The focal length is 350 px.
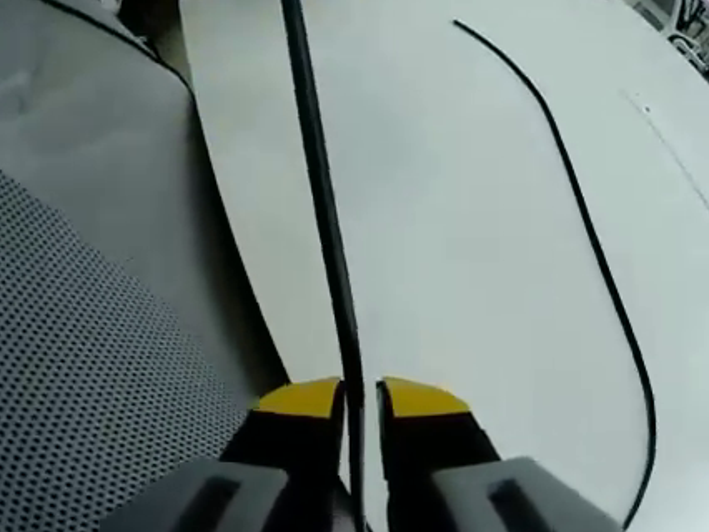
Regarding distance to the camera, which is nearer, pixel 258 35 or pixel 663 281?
pixel 663 281

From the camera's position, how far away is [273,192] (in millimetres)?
269

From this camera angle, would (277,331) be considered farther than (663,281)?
No

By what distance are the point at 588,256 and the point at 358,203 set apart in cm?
20.9

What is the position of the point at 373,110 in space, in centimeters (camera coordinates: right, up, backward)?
(1.7, 14.6, -30.7)

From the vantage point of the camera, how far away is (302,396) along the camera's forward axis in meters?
0.095

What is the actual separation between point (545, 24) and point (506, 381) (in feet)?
1.840

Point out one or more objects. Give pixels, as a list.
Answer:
- cable (315,172)

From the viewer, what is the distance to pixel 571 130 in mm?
320

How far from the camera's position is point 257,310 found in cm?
25.1

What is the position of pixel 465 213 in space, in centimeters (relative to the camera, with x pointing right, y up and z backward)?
(8.9, 4.1, -27.1)

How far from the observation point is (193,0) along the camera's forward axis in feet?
1.281

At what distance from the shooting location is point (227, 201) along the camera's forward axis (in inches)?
10.42

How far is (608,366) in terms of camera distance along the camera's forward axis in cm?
22.8

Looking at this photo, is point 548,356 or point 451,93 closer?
point 548,356

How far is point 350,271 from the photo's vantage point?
24.9cm

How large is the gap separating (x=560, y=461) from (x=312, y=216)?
270 mm

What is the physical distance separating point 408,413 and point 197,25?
1.662ft
